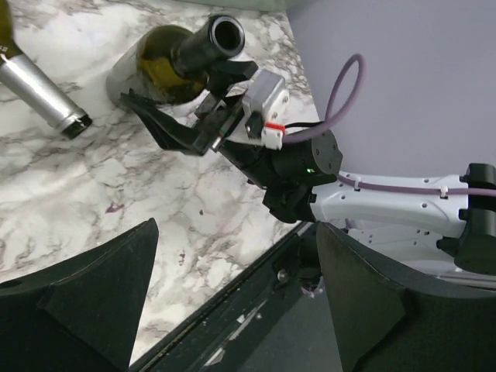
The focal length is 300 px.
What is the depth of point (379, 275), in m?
0.082
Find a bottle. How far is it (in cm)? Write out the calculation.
Location: (164, 67)
Endpoints: (168, 25), (183, 102)
Size in pixels = √((183 − 168)² + (102 − 25)²) = 78 px
Real size ≈ 7.1 cm
Depth = focal length × real size ÷ size in pixels = 300 × 7.1 ÷ 78 = 27.3 cm
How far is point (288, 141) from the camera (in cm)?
32.4
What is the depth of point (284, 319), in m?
0.641
